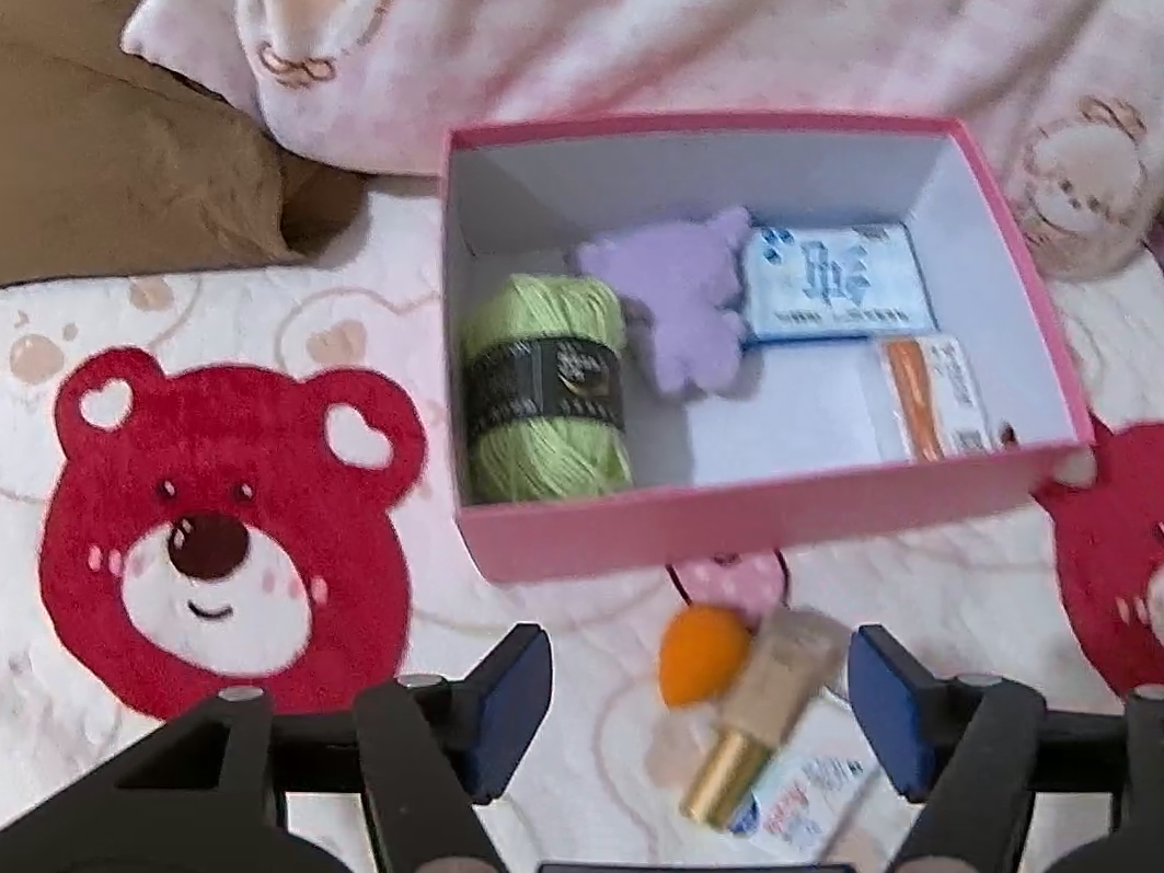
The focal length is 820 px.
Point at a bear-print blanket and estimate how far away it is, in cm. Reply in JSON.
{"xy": [95, 504], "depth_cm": 36.6}
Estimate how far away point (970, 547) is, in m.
0.431
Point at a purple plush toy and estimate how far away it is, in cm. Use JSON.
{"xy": [673, 277], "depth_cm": 43.4}
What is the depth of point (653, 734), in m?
0.371
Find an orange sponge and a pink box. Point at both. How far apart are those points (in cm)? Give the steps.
Orange sponge: at (704, 647), depth ≈ 36.6 cm
Pink box: at (698, 163), depth ≈ 42.6 cm
Gap in the image plane ≈ 24.6 cm
Depth gap = 42.6 - 36.6 = 6.0 cm
Total distance = sqrt(gap in the image plane^2 + depth gap^2) = sqrt(24.6^2 + 6.0^2) = 25.3 cm
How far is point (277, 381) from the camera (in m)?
0.416
